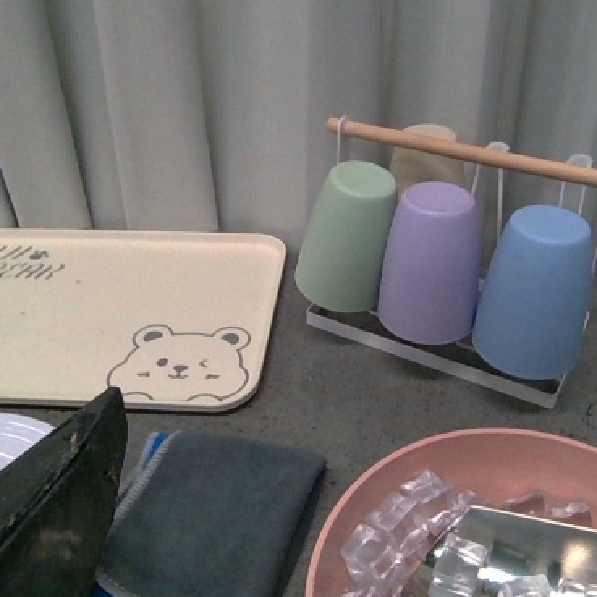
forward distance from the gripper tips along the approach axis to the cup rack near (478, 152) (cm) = 41.5
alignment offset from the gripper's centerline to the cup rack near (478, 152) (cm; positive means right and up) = 11.4, -11.4
